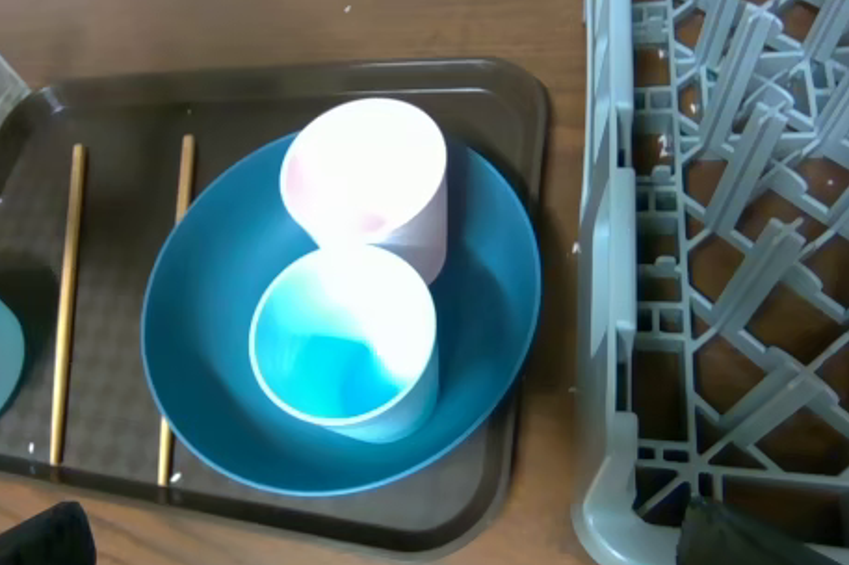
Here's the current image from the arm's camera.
Does hugging the left side of the frame give more or less clearance from the round blue plate at (x=238, y=238) than hugging the right side?
=> less
Suppose you trimmed away the left half of the picture. Would most of the grey lattice plastic rack at (x=775, y=246) remain?
=> yes
